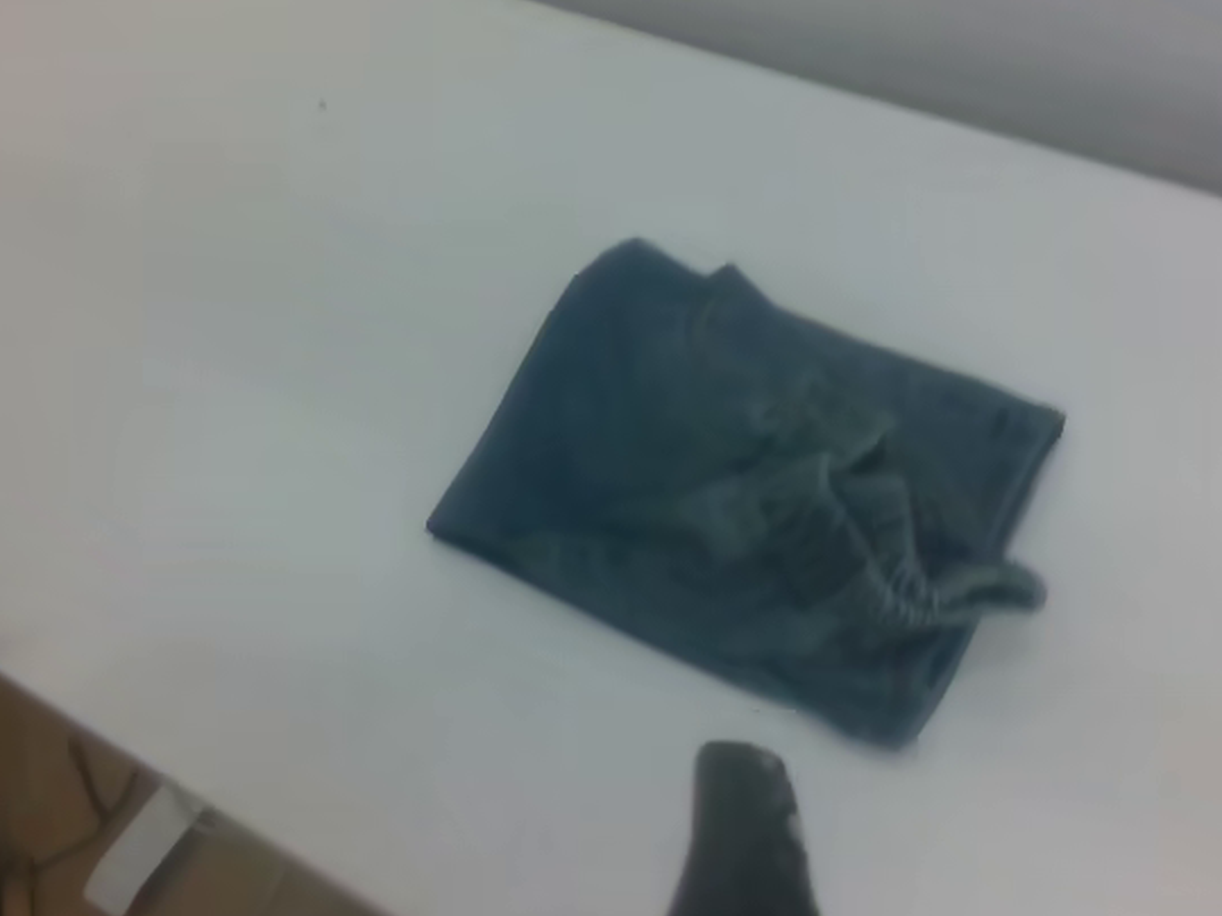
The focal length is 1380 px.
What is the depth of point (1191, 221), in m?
0.788
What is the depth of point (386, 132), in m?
0.919
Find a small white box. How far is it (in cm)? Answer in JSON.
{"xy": [141, 849], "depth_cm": 162.5}
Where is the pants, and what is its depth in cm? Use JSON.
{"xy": [735, 477], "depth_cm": 65.8}
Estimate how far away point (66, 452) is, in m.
0.785
